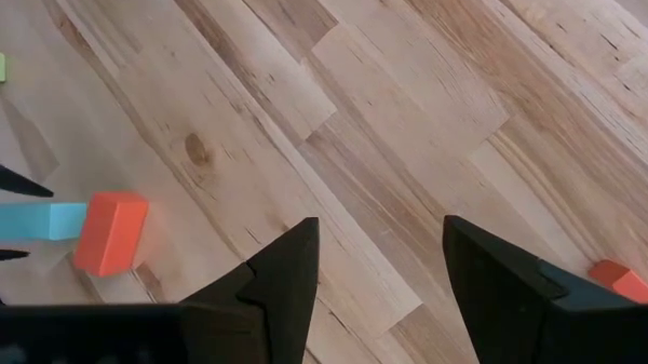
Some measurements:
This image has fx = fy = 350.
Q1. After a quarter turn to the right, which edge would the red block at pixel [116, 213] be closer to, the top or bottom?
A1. top

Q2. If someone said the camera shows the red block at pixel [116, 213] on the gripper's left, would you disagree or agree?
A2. agree

